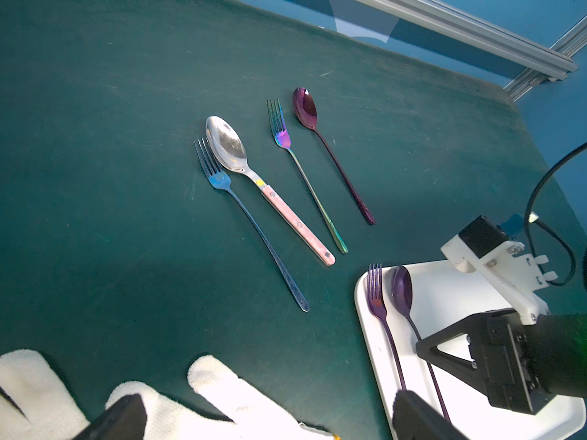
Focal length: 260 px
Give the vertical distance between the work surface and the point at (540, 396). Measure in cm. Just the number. 10.2
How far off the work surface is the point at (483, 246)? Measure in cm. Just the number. 11.0
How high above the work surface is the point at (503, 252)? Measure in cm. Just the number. 11.8
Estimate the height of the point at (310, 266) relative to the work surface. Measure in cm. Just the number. 0.0
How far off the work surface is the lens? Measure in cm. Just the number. 25.2
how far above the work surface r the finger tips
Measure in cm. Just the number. 15.0
